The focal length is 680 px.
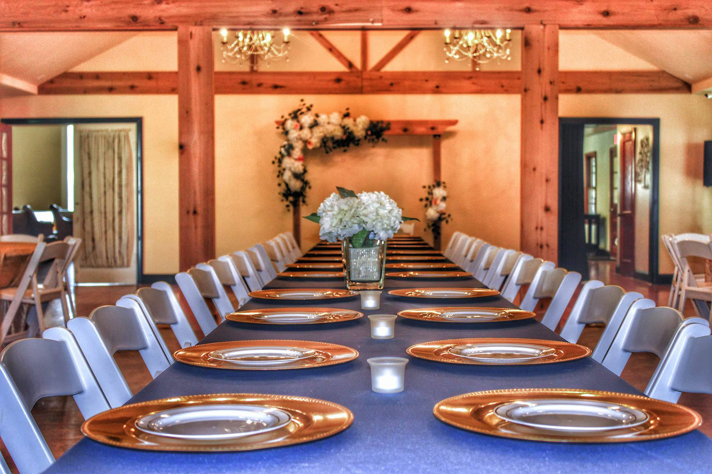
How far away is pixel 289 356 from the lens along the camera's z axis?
5.16ft

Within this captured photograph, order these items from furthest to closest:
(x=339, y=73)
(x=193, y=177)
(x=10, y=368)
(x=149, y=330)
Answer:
(x=339, y=73) → (x=193, y=177) → (x=149, y=330) → (x=10, y=368)

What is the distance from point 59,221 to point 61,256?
29.5 feet

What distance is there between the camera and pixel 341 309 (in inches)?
90.0

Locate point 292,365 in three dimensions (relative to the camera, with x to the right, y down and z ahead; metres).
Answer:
(-0.14, 0.27, 1.45)

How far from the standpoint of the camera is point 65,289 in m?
6.07

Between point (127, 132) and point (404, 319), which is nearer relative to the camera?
point (404, 319)

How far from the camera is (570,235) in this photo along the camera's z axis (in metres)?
9.76

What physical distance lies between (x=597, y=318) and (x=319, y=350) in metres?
1.13

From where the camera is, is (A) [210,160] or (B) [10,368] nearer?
(B) [10,368]

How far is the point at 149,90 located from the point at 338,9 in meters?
4.88

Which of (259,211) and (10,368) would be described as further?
(259,211)

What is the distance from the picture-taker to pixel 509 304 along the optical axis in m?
2.49

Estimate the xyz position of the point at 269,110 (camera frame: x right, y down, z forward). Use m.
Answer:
(-1.16, -1.70, 9.17)

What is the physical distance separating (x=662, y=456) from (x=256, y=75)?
8.74 metres

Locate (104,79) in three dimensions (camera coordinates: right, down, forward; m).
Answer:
(-3.41, -2.15, 9.27)

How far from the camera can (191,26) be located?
5.26 metres

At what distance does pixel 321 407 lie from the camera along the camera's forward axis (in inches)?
44.1

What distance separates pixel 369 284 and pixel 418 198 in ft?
20.6

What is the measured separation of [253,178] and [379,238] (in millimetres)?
6685

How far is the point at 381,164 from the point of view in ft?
29.8

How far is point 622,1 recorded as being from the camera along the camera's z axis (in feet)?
16.9

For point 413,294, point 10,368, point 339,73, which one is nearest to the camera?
point 10,368
